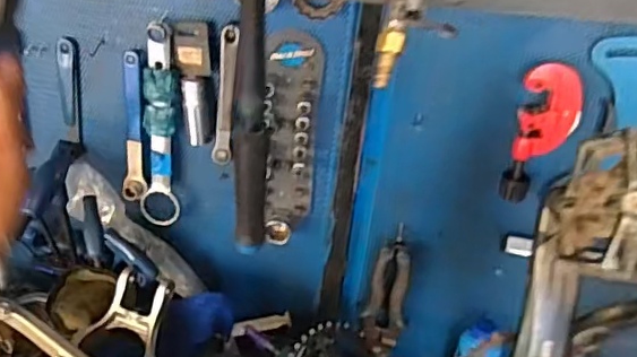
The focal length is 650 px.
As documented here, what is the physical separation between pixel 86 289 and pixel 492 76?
0.561m

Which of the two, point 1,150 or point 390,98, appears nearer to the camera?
point 1,150

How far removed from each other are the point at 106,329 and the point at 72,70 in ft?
1.058

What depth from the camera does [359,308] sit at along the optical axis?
0.904 metres

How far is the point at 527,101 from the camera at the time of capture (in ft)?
2.368

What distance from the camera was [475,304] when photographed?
85.3 cm

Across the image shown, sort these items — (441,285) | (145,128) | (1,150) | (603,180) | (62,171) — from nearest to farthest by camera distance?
(1,150) → (603,180) → (62,171) → (145,128) → (441,285)

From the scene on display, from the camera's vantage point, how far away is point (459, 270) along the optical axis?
2.754 feet

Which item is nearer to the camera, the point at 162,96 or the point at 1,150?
the point at 1,150

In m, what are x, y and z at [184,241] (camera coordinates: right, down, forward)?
(-0.186, 0.087, 0.891)

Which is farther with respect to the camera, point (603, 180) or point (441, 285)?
point (441, 285)

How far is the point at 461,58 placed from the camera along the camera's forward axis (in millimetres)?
716

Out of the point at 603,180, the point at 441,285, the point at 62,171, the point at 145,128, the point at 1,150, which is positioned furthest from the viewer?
the point at 441,285

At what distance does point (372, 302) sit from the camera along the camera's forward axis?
2.849ft

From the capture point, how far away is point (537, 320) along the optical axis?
56.6cm

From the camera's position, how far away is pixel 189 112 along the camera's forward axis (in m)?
0.757

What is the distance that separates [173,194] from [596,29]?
50.0 cm

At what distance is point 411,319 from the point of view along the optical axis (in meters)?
0.877

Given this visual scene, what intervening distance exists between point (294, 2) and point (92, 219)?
1.138ft

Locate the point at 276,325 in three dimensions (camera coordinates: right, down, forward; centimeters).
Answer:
(-6.0, 20.5, 90.9)

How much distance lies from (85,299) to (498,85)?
55.8 centimetres

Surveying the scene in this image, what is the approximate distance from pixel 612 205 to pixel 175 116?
473 millimetres

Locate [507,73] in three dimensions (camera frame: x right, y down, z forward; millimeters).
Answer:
(189, -107, 717)
